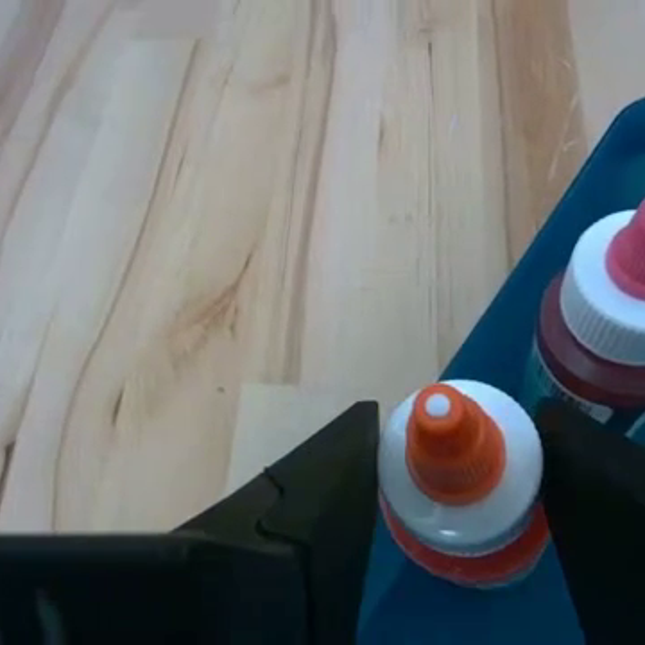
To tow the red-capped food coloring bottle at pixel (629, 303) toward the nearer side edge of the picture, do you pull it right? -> yes
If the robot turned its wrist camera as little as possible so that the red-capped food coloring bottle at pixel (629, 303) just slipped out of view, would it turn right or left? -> left
